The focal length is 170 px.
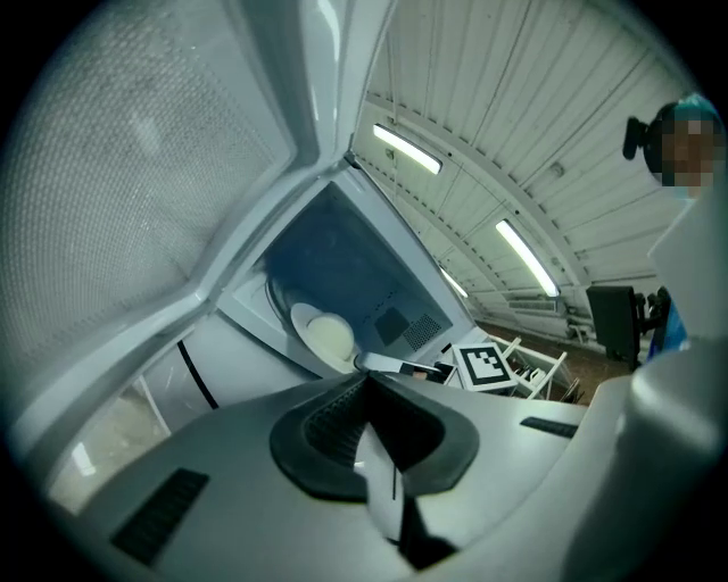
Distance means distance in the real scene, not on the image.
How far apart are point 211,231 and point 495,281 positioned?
13.717ft

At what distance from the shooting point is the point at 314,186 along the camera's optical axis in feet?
0.519

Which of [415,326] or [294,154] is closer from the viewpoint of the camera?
[294,154]

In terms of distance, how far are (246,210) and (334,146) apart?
3.32 inches

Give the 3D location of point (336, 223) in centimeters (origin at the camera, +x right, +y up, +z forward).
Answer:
(-7.6, 16.6, 41.5)

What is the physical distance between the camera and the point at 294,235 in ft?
1.273

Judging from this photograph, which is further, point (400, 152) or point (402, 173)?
point (402, 173)

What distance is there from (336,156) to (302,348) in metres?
0.230

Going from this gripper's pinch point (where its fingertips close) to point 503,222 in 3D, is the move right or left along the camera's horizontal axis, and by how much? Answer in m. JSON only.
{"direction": "right", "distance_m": 1.593}

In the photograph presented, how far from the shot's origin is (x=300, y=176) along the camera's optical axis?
116 mm

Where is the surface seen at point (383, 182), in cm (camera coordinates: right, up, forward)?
(43.2, 254.6, 369.9)

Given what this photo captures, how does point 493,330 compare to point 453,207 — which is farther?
point 493,330

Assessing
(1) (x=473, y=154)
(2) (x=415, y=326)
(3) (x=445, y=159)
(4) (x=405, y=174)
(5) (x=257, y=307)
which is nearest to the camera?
(5) (x=257, y=307)

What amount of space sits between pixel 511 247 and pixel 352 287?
9.866ft

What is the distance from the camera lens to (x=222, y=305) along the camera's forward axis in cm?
17.3

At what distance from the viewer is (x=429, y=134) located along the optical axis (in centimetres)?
163.3

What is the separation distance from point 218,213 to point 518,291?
4.097m

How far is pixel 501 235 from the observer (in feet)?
7.362

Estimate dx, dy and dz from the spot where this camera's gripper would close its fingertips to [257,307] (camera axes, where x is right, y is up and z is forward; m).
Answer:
(-0.151, 0.028, 0.093)

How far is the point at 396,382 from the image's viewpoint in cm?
8.8

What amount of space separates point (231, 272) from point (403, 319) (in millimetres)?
327

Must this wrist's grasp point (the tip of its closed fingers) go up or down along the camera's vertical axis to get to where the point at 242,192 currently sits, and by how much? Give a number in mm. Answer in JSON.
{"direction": "up", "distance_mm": 115}

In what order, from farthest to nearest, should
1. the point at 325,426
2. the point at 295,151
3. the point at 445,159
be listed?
the point at 445,159 → the point at 295,151 → the point at 325,426

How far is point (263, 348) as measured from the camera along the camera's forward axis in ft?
0.721

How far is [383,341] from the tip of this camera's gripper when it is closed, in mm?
269

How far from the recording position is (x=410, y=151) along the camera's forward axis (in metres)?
1.905

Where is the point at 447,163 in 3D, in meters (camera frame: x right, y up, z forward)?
(1.165, 1.793, 1.979)
